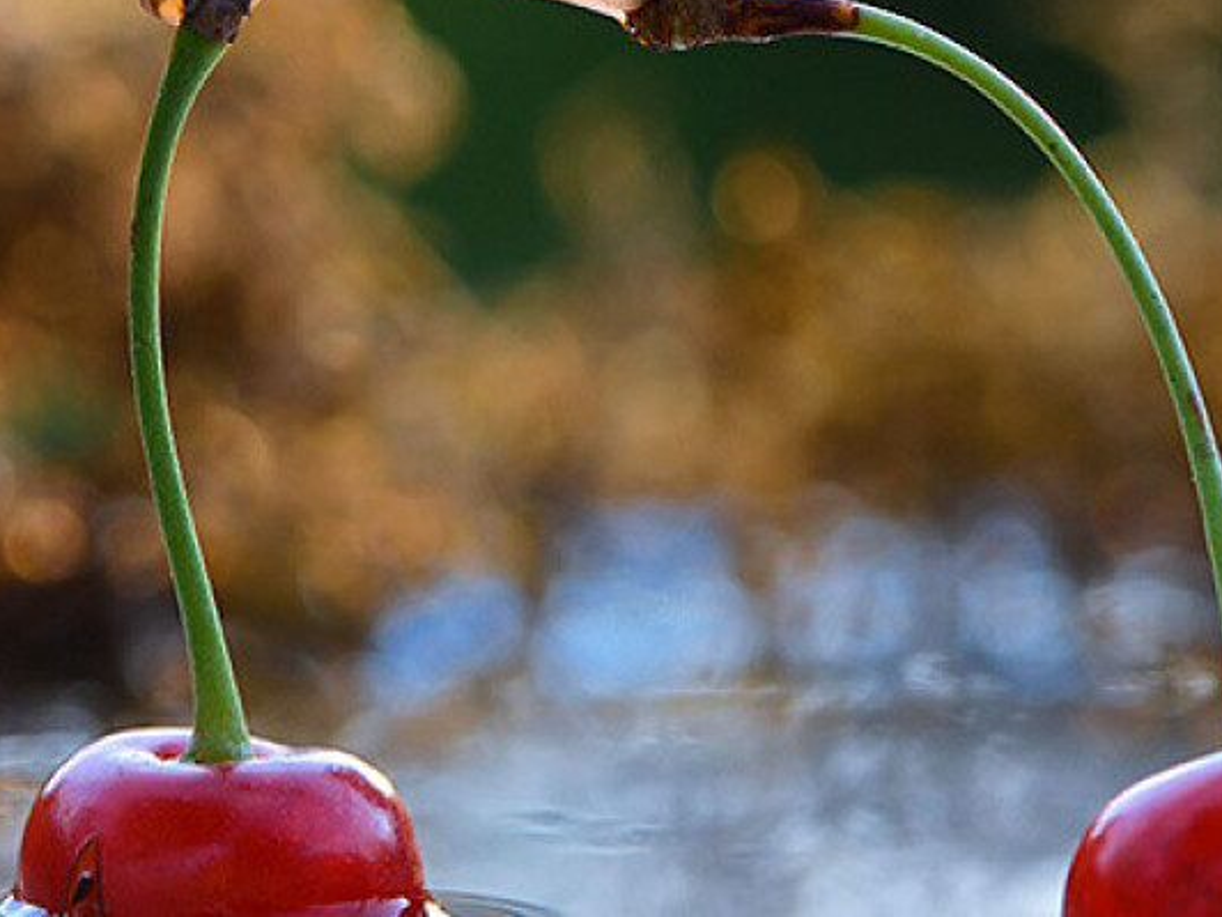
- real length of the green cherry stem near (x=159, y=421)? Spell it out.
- four centimetres
